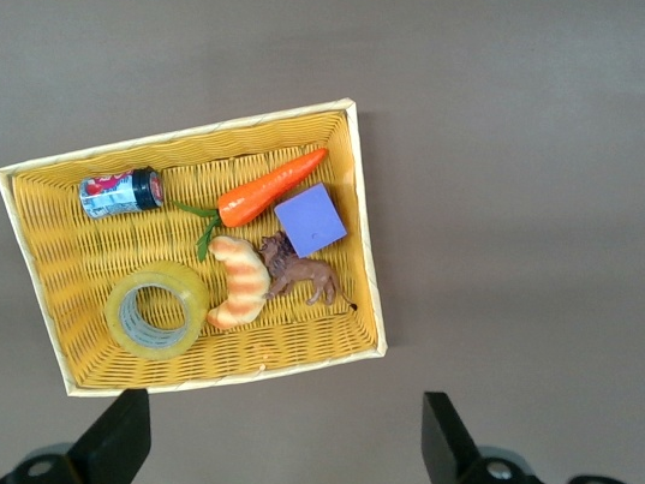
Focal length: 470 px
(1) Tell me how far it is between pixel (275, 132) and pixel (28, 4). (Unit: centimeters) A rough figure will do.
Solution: 32 cm.
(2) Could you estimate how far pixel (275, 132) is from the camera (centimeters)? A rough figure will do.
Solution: 50 cm.
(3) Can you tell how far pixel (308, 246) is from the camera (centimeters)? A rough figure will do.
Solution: 51 cm.
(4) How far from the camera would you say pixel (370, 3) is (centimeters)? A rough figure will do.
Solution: 52 cm.
